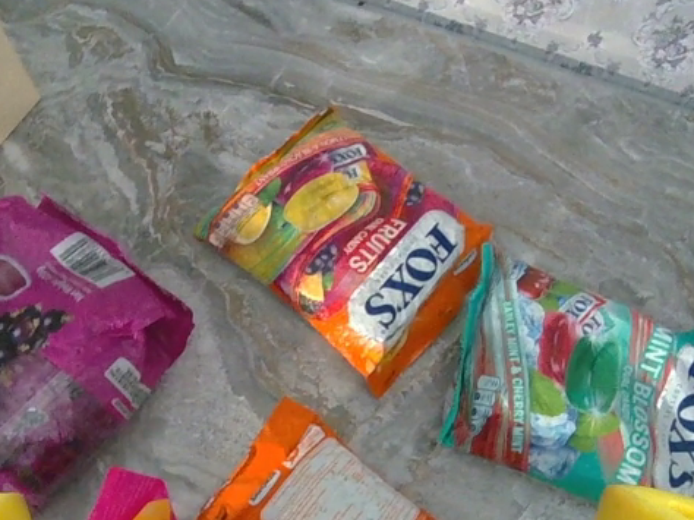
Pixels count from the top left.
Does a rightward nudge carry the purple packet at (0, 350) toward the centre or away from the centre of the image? toward the centre
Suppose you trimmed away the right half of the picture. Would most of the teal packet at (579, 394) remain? no
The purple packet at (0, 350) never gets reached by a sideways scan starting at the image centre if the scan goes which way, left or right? right
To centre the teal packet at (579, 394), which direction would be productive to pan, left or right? right
